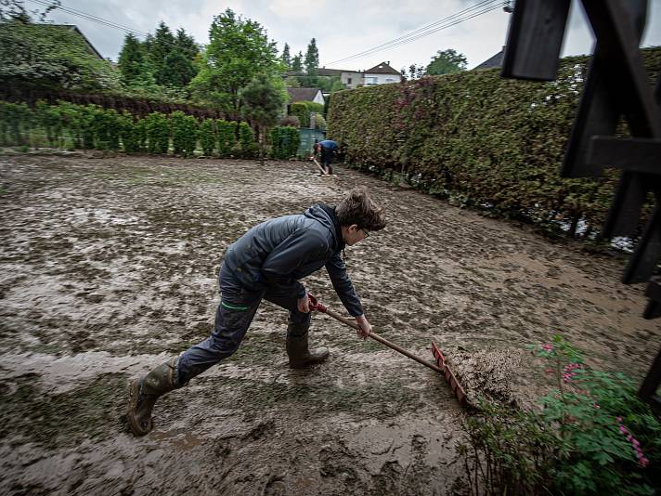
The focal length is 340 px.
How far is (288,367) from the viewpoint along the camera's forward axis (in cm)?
308

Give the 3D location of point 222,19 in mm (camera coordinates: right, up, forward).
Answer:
(-9959, 21081, 31593)

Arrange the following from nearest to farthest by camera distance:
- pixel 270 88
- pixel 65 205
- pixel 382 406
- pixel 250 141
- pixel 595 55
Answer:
pixel 595 55
pixel 382 406
pixel 65 205
pixel 250 141
pixel 270 88

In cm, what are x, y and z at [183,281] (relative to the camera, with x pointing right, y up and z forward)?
(-188, -43, 440)

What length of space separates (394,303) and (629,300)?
3433 mm

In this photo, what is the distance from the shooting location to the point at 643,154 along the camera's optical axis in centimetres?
107

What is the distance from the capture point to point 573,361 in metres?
2.12

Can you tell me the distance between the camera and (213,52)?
31444 mm

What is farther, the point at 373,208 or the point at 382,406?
the point at 382,406

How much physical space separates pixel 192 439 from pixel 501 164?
802 cm

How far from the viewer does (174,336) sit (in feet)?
11.1

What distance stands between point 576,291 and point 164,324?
5497 mm

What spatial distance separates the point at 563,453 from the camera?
1807 mm

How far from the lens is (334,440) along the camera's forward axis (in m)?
2.37

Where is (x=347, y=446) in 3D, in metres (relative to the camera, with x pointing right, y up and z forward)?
(0.12, -1.37, 2.33)

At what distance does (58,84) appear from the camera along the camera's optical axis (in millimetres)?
17901

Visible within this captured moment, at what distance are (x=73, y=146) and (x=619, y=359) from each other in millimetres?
16957

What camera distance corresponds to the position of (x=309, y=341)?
3508 millimetres

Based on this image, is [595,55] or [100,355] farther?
[100,355]

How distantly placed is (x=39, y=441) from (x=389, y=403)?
2413 mm

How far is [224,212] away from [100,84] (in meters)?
17.8

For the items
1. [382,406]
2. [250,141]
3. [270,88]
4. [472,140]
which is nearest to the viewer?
[382,406]
